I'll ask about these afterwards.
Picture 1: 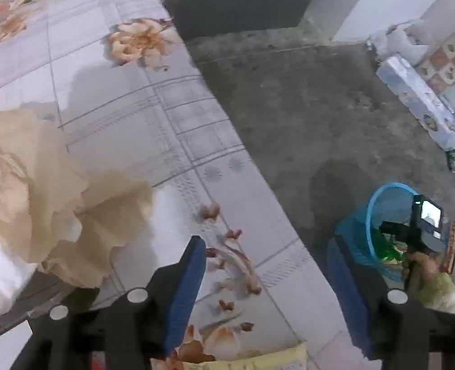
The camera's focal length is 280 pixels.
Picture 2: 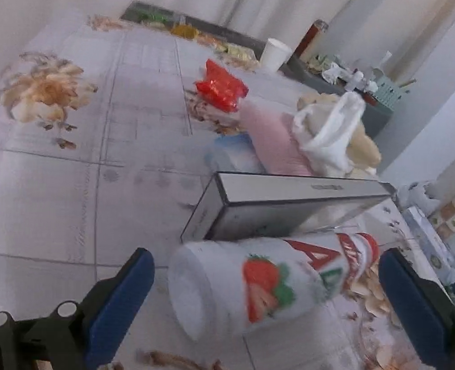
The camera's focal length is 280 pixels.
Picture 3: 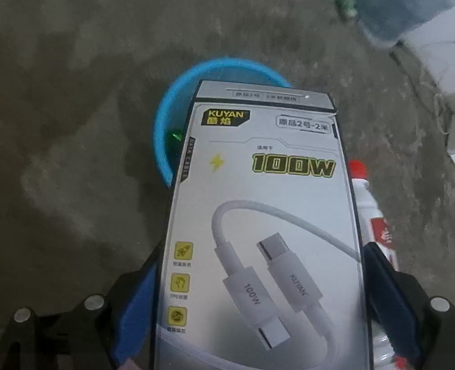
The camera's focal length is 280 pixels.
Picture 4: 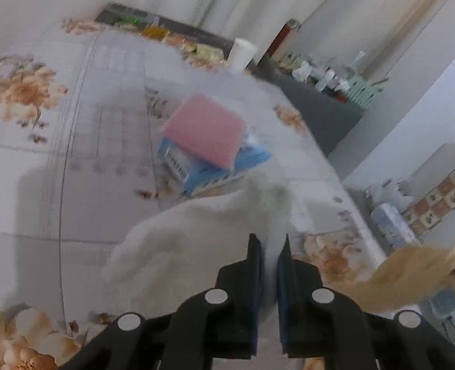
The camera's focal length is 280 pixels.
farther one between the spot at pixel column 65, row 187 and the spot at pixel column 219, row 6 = the spot at pixel column 219, row 6
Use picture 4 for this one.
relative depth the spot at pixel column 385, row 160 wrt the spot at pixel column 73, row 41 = 39.0 in
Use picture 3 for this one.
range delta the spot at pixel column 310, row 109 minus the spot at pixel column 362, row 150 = -23.2 in
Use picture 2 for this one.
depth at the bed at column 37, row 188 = 7.4 in
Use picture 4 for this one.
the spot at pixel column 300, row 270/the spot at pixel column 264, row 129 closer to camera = the spot at pixel column 300, row 270
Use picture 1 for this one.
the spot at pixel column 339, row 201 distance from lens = 30.4 in
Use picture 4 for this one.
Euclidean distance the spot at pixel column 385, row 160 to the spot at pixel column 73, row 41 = 60.8 in
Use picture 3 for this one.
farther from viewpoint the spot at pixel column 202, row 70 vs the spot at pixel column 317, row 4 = the spot at pixel column 317, row 4
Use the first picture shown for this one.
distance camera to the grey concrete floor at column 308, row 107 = 34.3 in
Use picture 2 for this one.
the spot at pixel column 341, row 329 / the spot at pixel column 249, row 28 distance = 39.9 in
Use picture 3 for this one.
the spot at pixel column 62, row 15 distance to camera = 19.0 in
